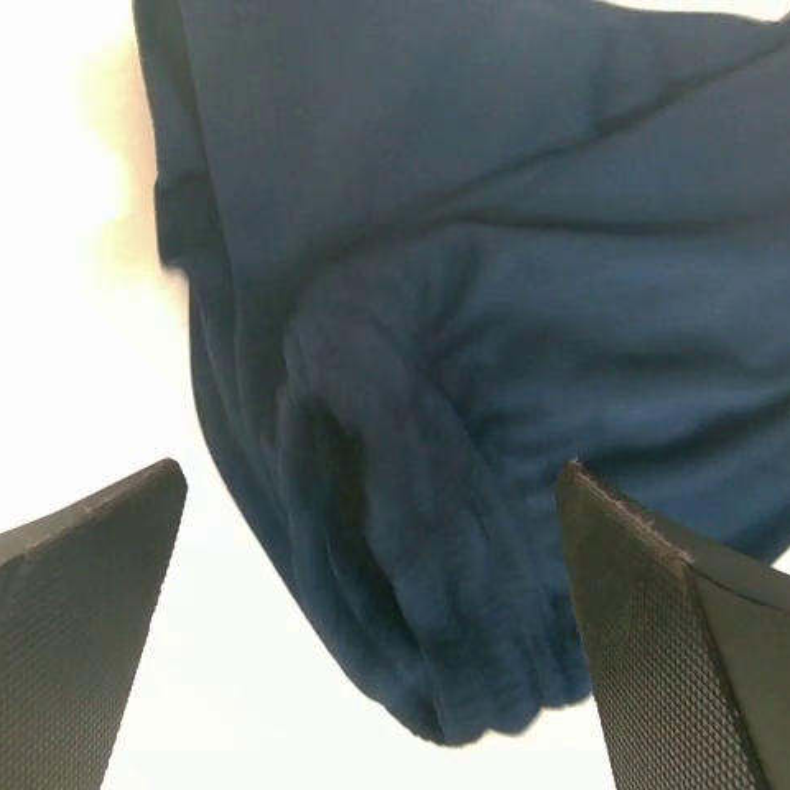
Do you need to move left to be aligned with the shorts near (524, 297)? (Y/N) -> N
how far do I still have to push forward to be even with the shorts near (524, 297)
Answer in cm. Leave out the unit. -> 6.9
